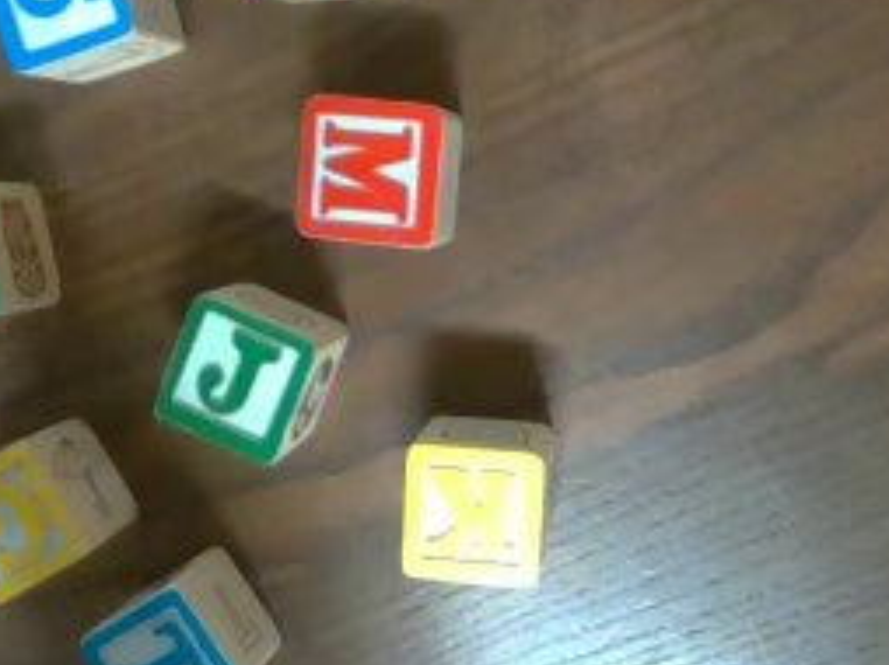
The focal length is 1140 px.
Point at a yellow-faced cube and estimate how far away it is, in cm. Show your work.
Location: (481, 460)
Opposite edges: (407, 495), (543, 507)
Apparent size = sqrt((543 - 407)^2 + (507 - 495)^2) = 137 px
True size ≈ 3.0 cm
Distance = focal length * true size / apparent size = 1140 * 3.0 / 137 = 25.0 cm
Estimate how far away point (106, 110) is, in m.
0.276
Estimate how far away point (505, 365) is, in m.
0.274
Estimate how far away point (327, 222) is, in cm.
24.4
